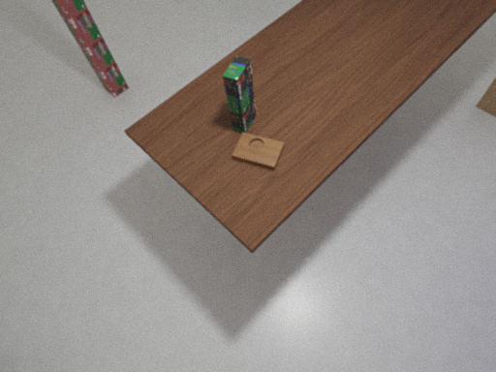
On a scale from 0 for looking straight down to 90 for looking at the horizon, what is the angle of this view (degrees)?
30°
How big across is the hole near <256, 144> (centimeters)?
5.0 cm
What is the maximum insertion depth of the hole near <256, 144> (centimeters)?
1.3 cm
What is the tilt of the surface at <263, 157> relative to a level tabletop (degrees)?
0°
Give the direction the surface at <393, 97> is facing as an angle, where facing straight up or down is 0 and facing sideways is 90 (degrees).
0°
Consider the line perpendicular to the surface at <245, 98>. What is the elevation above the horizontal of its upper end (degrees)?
0°
